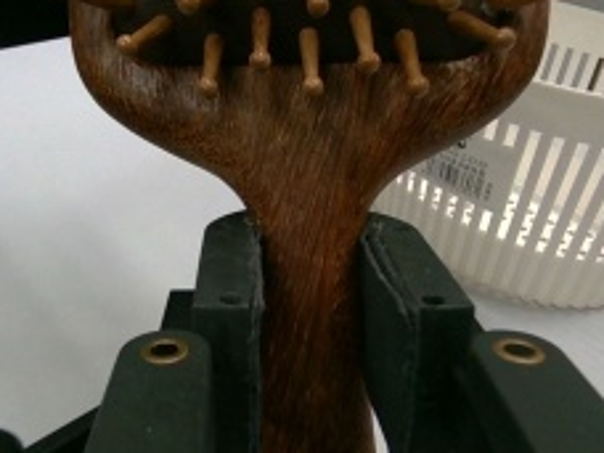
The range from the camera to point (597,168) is 0.223 m.
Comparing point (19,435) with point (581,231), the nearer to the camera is point (19,435).
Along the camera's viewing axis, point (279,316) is 0.088 m out.
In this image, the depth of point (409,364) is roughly 0.073 m.
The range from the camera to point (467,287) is 0.269 m.
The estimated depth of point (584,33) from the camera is 0.299 m.
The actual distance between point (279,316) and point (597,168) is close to 0.180 m.
